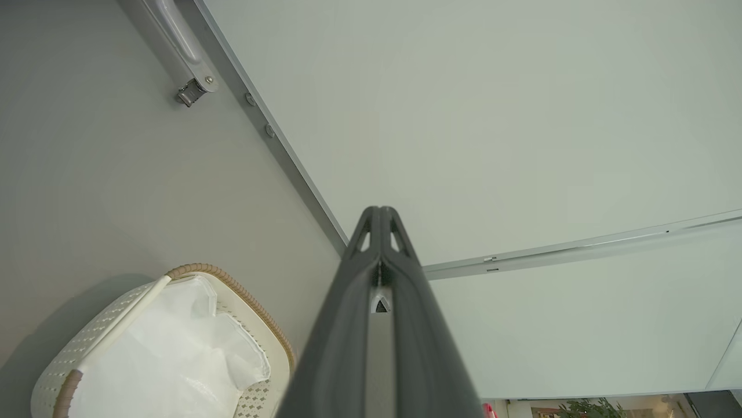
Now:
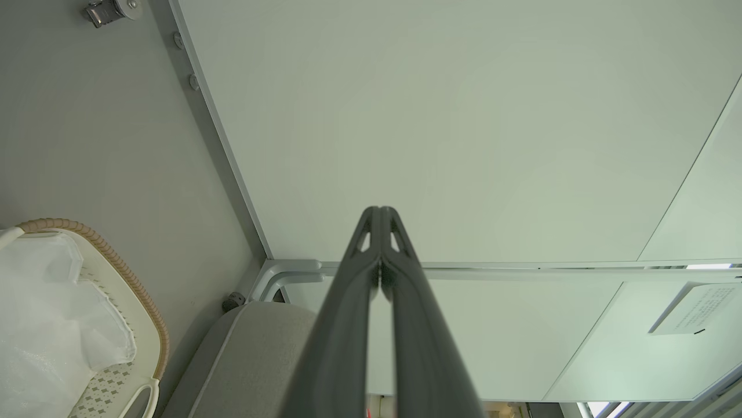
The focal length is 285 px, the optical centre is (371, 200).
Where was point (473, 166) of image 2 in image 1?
[556, 133]
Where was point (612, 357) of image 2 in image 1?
out of view
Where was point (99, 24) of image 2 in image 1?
[190, 104]
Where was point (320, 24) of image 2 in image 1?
[362, 42]
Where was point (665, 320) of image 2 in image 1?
out of view
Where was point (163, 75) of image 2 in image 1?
[245, 131]
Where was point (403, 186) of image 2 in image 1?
[481, 173]
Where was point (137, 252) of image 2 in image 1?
[255, 284]
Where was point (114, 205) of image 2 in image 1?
[231, 247]
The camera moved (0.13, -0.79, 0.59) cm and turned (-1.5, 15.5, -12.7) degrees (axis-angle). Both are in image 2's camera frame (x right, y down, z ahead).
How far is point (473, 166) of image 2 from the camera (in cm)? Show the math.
Match in image 1: (556, 133)
Lens distortion: small
With the camera's turn undone = (556, 133) rotated by (1.5, -15.5, 12.7) degrees = (471, 163)
Shift in y = 163 − 166 = -3 px, too small to triangulate
Depth ≈ 68.1 cm
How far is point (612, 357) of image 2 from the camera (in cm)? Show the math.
Match in image 1: out of view, so can't triangulate
Depth ≈ 110.3 cm
